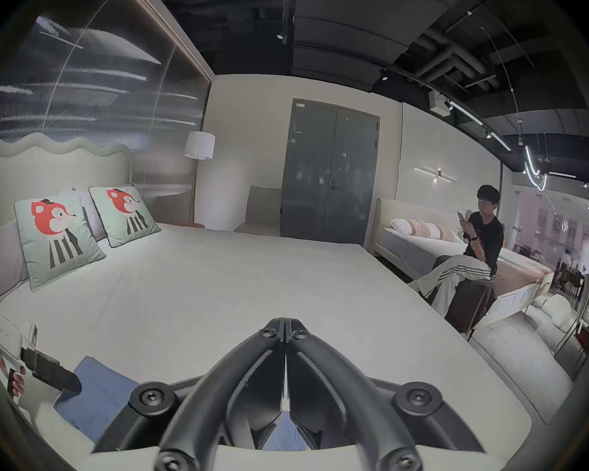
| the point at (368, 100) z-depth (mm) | 2539 |
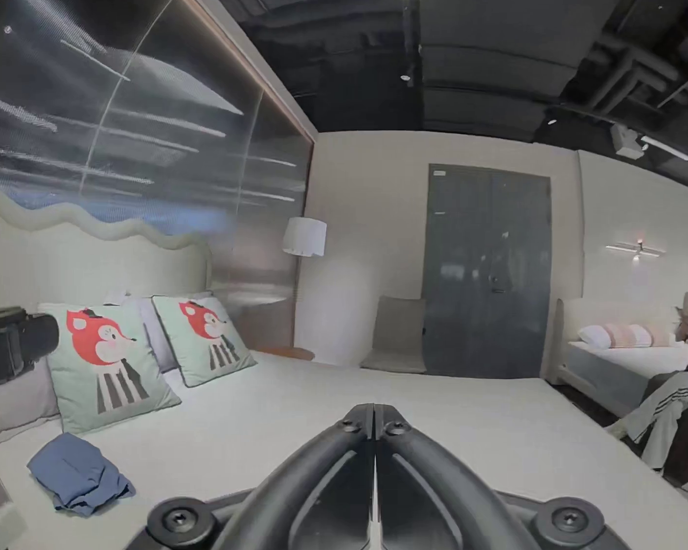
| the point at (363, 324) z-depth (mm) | 2920 |
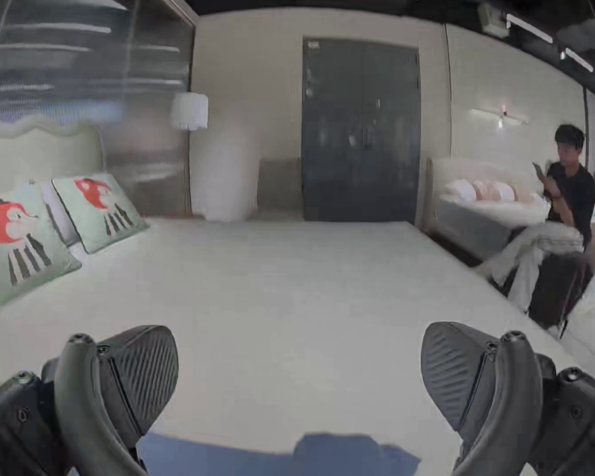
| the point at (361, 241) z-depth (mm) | 1083 |
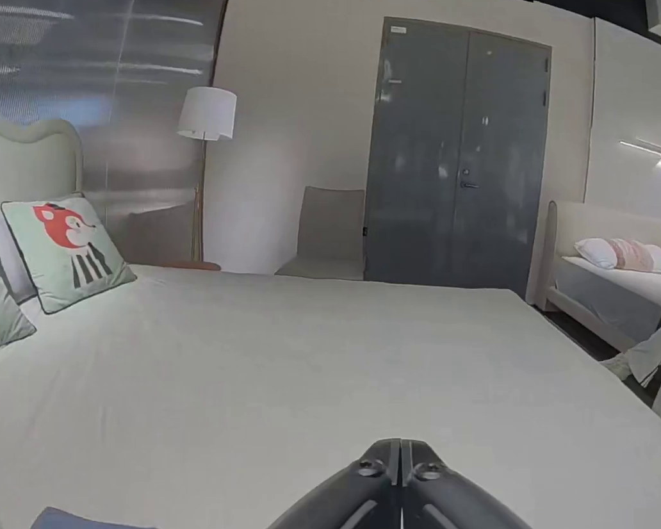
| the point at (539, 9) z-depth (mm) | 2349 |
